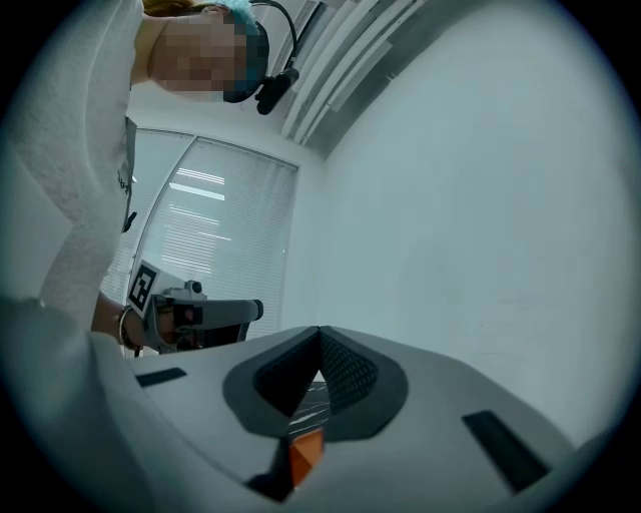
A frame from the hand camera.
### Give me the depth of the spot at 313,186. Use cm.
148.3 centimeters

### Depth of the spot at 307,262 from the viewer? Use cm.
126.1 centimeters

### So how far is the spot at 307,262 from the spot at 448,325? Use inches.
40.8 inches

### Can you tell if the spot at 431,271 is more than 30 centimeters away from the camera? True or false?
true

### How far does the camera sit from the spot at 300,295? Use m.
1.166 meters

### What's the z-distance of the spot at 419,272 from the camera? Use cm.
54.4 centimeters

